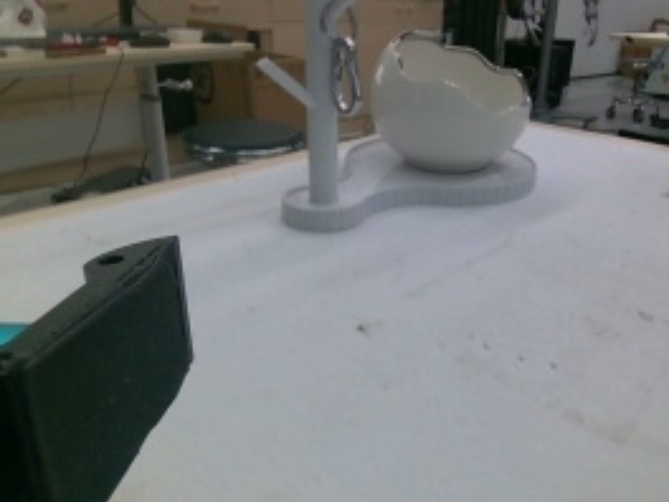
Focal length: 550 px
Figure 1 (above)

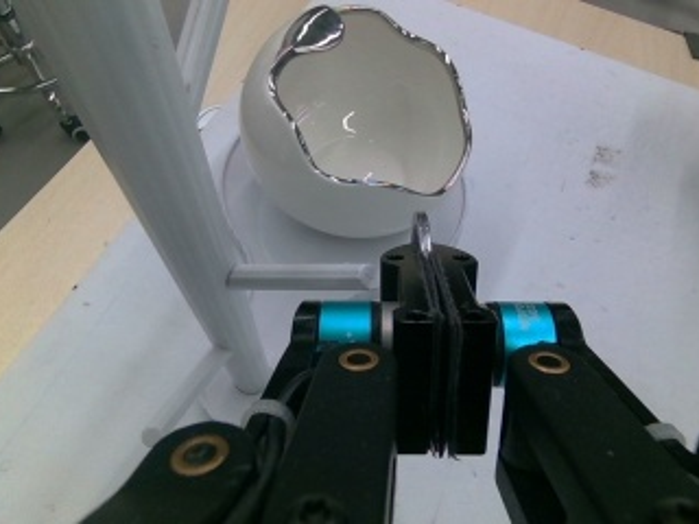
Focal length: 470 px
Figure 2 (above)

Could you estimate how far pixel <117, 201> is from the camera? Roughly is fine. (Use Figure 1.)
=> Approximately 412 mm
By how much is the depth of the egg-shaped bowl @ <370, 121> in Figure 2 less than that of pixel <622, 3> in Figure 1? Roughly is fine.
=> 3675 mm
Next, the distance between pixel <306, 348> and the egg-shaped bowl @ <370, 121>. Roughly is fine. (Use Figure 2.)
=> Approximately 254 mm
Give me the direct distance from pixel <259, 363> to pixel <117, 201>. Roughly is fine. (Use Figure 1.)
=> Approximately 232 mm
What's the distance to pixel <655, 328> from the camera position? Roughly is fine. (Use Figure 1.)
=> Approximately 255 mm
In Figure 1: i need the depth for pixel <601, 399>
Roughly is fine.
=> Approximately 209 mm
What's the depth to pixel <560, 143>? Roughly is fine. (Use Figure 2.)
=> Approximately 377 mm
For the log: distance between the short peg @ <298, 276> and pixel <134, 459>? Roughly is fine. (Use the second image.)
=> Approximately 177 mm
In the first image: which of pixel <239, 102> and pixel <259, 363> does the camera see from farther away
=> Pixel <239, 102>
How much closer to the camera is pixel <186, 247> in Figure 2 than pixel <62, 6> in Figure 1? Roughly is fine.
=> 1771 mm
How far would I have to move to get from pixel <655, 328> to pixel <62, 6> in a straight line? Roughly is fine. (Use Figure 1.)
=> Approximately 2136 mm
